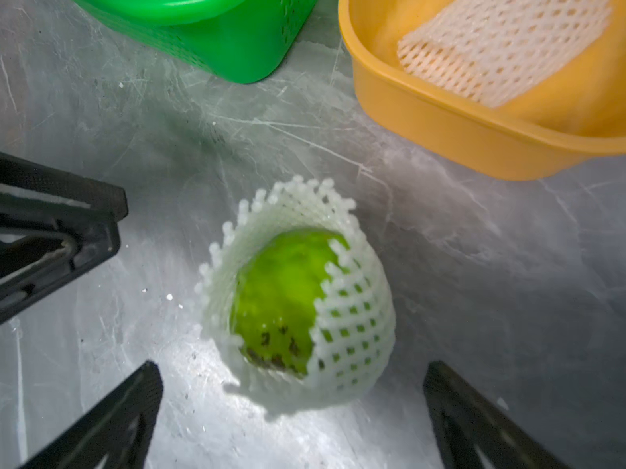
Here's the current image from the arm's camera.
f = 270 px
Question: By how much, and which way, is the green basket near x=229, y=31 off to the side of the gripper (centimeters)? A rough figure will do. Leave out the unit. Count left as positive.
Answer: 3

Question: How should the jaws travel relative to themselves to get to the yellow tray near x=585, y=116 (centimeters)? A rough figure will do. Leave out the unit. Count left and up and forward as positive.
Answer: [-18, 7, 11]

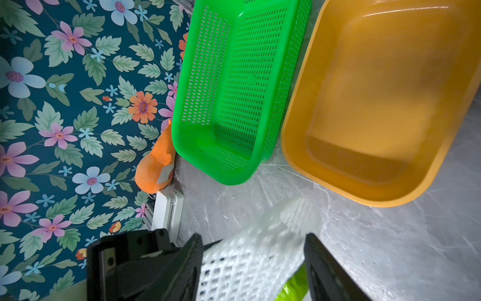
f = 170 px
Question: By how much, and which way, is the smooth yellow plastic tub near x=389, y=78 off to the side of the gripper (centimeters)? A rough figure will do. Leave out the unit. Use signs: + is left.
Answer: -19

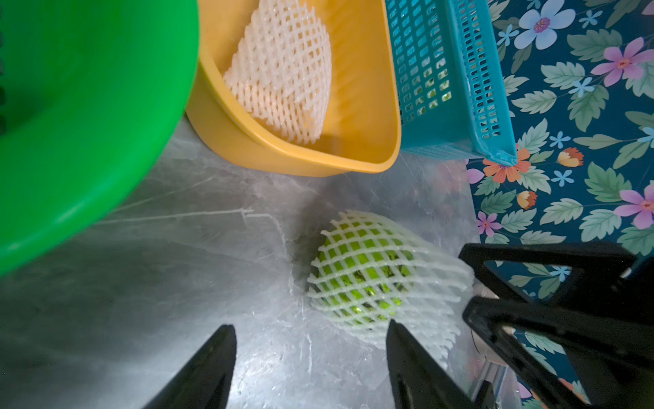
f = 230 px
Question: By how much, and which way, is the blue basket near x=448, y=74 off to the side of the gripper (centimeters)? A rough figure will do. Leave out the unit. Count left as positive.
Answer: -12

